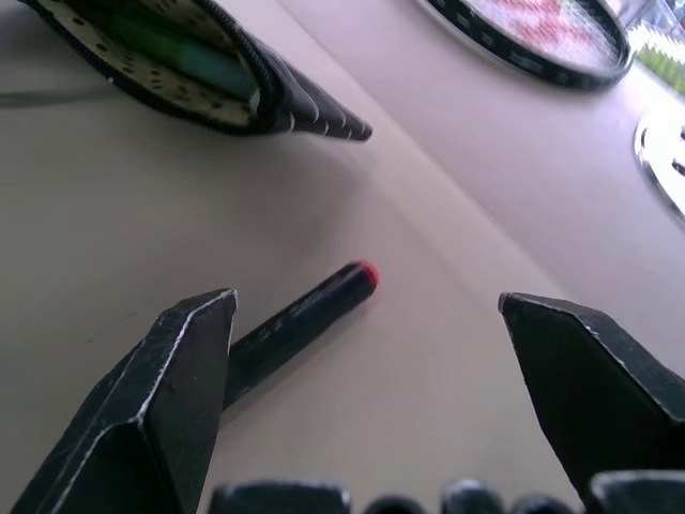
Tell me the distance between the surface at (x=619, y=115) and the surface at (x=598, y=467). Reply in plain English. 45.6 centimeters or so.
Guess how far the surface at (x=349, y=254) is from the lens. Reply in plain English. Close to 21.2 centimeters.
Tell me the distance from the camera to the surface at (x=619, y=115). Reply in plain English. It's 41.5 centimeters away.
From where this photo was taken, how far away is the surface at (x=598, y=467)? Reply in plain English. Looks like 6.7 centimeters.
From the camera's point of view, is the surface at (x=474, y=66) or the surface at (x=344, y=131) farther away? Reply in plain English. The surface at (x=474, y=66), by depth.
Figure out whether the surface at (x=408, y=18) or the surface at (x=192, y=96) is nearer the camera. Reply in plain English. The nearer one is the surface at (x=192, y=96).
